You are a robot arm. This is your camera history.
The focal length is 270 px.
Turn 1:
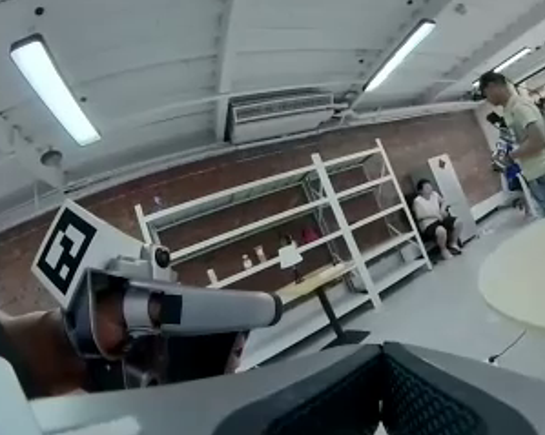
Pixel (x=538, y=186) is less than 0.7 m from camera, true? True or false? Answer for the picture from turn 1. False
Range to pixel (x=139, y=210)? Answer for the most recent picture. 2.90 m
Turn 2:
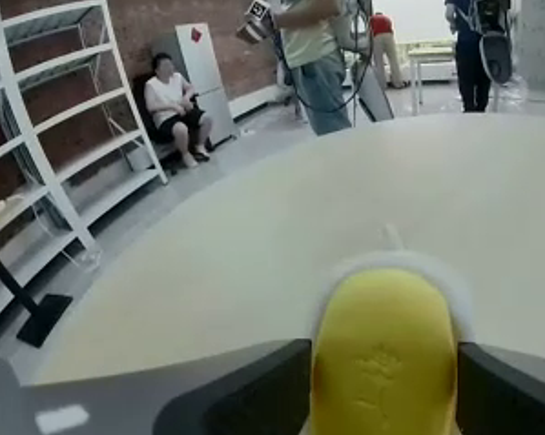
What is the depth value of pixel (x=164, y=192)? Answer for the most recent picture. 2.95 m
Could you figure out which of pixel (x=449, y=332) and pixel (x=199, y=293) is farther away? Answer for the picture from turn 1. Pixel (x=449, y=332)
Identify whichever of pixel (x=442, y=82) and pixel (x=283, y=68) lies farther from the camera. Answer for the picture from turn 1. Pixel (x=442, y=82)
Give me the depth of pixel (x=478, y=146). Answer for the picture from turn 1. 4.93 m
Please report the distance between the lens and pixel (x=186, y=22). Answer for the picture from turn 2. 3.77 m
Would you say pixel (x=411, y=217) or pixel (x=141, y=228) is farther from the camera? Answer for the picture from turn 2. Pixel (x=141, y=228)
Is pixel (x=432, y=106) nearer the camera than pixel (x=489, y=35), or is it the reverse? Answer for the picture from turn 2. Pixel (x=489, y=35)
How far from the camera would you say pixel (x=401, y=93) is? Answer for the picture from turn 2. 4.06 m
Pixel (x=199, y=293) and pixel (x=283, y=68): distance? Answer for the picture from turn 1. 3.29 m
